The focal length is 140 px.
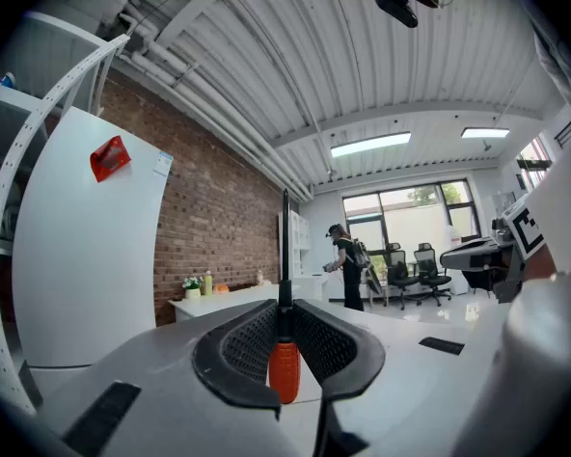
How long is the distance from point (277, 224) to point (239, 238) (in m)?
1.066

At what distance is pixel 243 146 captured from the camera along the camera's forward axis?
1785mm

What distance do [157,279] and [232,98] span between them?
2075 mm

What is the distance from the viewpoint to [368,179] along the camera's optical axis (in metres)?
3.157

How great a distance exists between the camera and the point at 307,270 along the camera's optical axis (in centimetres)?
326.1

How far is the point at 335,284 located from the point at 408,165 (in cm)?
337.1

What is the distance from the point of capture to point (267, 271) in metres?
2.212

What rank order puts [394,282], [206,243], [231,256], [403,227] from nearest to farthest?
[206,243] < [231,256] < [394,282] < [403,227]

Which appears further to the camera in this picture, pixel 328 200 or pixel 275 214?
pixel 328 200

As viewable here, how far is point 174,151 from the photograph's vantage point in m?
1.050

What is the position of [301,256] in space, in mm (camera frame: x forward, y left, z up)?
(3371, -374, -668)

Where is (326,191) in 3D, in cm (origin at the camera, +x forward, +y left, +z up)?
(358.7, -104.3, 94.6)

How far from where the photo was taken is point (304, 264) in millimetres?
3305

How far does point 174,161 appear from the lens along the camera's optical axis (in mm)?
1056

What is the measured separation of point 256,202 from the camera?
218.0 cm

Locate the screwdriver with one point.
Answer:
[285,365]

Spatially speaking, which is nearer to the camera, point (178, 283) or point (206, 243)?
point (178, 283)

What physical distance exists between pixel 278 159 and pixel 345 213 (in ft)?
7.776
